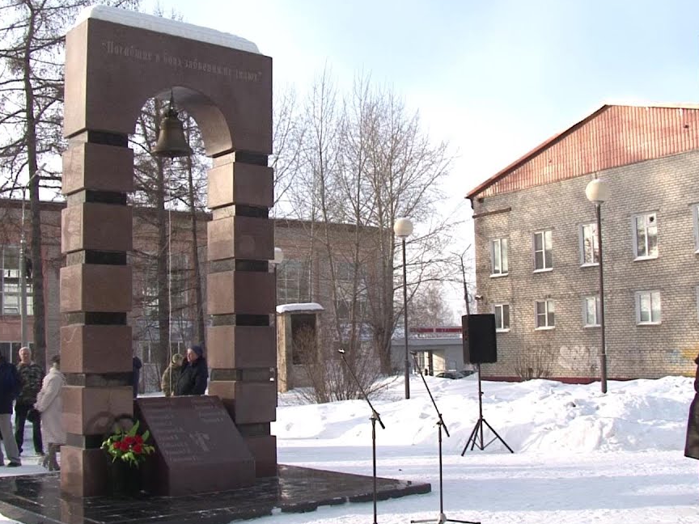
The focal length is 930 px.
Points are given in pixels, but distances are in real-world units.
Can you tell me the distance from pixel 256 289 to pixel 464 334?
14.7 feet

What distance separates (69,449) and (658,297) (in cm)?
2690

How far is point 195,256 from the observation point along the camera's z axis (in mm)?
29596

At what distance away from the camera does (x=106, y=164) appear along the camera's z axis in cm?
1022

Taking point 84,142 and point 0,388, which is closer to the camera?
point 84,142

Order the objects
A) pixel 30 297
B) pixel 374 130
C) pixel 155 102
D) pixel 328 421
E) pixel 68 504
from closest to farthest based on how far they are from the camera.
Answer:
1. pixel 68 504
2. pixel 328 421
3. pixel 155 102
4. pixel 374 130
5. pixel 30 297

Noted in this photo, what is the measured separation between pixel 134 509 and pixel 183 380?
18.9 ft

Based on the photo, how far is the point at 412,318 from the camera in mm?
51070

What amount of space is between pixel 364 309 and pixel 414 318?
15.1m

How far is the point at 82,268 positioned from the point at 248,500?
10.2ft

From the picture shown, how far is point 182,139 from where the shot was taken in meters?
10.9

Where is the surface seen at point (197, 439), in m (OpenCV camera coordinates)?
(-1.67, 1.96, 10.15)

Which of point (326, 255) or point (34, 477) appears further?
point (326, 255)

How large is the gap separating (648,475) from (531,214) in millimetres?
26792

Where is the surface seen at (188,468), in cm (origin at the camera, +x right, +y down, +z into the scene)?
(-169, 217, 965)

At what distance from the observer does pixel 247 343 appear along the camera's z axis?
11318mm

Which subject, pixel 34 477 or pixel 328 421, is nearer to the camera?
pixel 34 477

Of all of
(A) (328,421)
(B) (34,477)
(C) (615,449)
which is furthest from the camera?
(A) (328,421)

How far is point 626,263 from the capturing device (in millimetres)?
34006

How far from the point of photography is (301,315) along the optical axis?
27.6m

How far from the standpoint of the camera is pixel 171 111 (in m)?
11.0

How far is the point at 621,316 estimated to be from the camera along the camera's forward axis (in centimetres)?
3424

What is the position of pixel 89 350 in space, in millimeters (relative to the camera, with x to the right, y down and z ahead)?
(-2823, 962, 9952)
